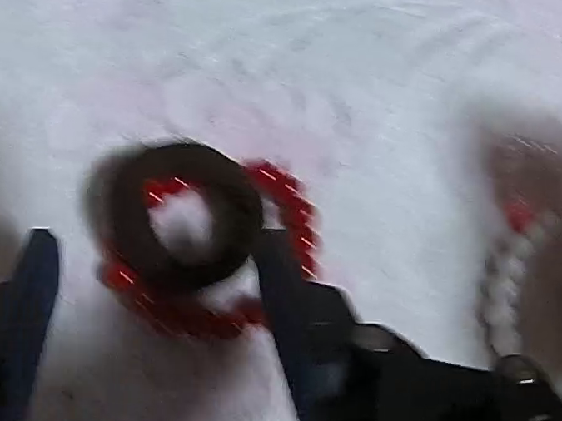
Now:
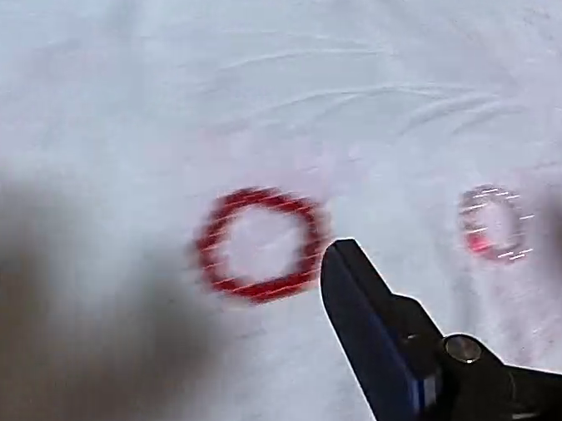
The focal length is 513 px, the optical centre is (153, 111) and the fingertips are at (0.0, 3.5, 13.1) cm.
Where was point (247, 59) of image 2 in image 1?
out of view
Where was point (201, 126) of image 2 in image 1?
[115, 69]
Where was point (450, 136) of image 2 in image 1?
[462, 67]
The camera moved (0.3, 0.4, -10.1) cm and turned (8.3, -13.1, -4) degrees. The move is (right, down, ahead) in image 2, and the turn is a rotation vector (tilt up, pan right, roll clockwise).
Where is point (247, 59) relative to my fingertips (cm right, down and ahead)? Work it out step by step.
In image 1: out of view, so can't triangulate
Depth by eye ≈ 32.9 cm
Right of the camera ≈ 6.2 cm
Down from the camera ≈ -3.4 cm
From the fingertips = (right, down, depth) − fingertips = (6.2, -3.4, 32.9) − (0.0, 3.5, 13.1) = (6.2, -6.9, 19.8) cm
If I closed now, would that point be between the fingertips? no
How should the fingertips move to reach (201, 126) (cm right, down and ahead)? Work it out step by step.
In image 1: (115, 69)
Lens distortion: small
With the camera's turn undone = (115, 69) rotated by (-8.3, 13.1, 4) degrees = (234, 145)
Parallax in x = 234 − 201 = 33 px
Pixels from centre = 234 − 153 = 81 px
Depth = (focal length × move right − pixels from centre × move ahead) / parallax = (513 × 0.3 − 81 × (-10.1)) / 33 = (153.9 − (-818.1)) / 33 = 972 / 33 = 29.5 cm
Right of the camera = (x − centre x) × depth / focal length = (201 − 153) × 29.5 / 513 = 2.8 cm
Down from the camera = (y − centre y) × depth / focal length = (126 − 111) × 29.5 / 513 = 0.9 cm
From the fingertips = (right, down, depth) − fingertips = (2.8, 0.9, 29.5) − (0.0, 3.5, 13.1) = (2.8, -2.6, 16.4) cm
If I closed now, would that point be between the fingertips? no
